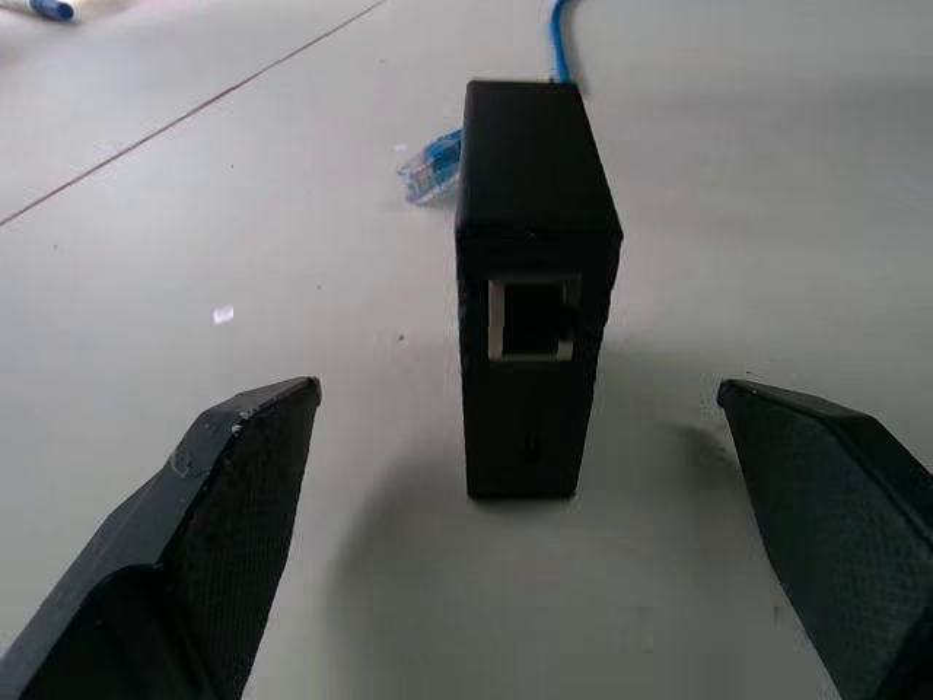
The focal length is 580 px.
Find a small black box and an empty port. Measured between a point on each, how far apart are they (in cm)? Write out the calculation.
Small black box: at (531, 190), depth ≈ 7.6 cm
Empty port: at (531, 318), depth ≈ 7.8 cm
Gap in the image plane ≈ 1.7 cm
Depth gap = 7.8 − 7.6 = 0.2 cm
Distance = √(gap in the image plane² + depth gap²) = √(1.7² + 0.2²) = 1.7 cm
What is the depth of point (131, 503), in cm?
6.3
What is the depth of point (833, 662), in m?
0.071
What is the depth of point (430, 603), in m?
0.090
